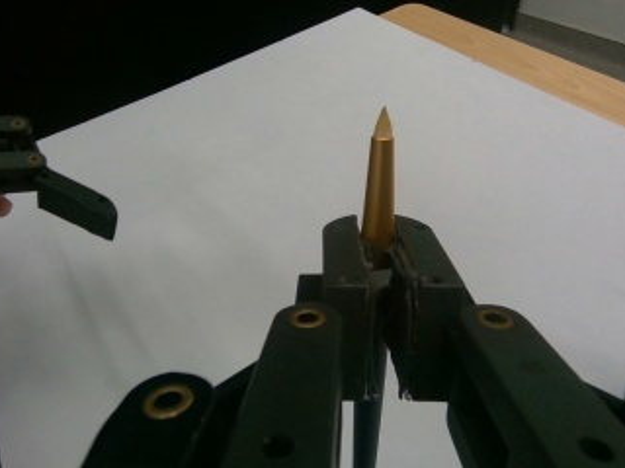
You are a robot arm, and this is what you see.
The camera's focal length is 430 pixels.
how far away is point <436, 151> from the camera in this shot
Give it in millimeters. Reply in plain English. 360 millimeters from the camera.
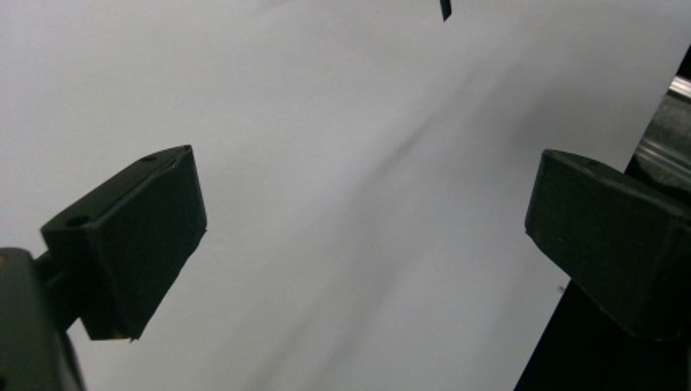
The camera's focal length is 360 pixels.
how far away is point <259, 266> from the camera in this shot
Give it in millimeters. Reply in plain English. 179 millimeters from the camera.
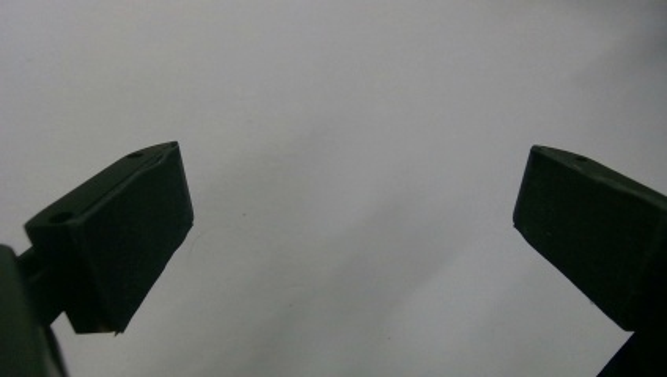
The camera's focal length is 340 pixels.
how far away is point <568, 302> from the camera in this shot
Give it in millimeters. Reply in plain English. 160 millimeters from the camera.
